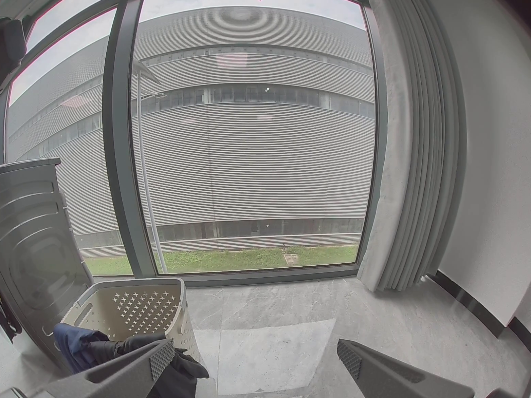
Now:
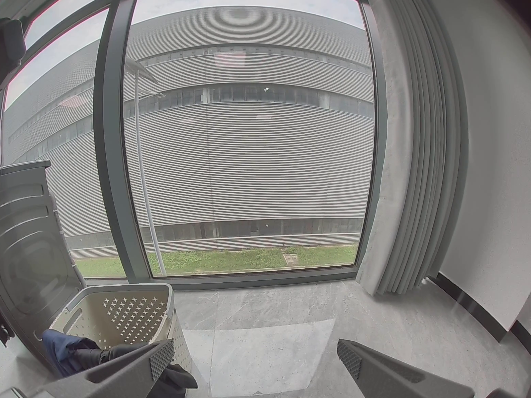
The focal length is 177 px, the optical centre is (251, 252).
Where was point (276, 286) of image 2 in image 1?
[280, 283]
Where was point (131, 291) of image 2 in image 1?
[142, 286]
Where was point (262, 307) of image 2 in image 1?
[266, 303]
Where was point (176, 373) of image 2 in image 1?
[190, 363]
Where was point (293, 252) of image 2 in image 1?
[294, 252]
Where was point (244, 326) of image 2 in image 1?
[250, 321]
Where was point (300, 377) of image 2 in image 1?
[305, 368]
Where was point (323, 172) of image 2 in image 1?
[325, 173]
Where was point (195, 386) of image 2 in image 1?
[206, 376]
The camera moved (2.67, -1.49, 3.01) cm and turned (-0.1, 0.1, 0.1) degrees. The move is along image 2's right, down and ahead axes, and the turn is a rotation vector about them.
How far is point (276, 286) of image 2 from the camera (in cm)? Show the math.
Same point in image 1: (280, 283)
Lens distortion: small
With the camera's turn undone = (280, 283) rotated by (0.1, -0.1, -0.1) degrees = (280, 283)
Shift in x = 280 - 276 = 4 px, too small to triangulate
Depth: about 108.1 cm
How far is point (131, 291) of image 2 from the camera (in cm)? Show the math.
Same point in image 1: (142, 286)
Lens distortion: too large to triangulate
Depth: about 51.5 cm
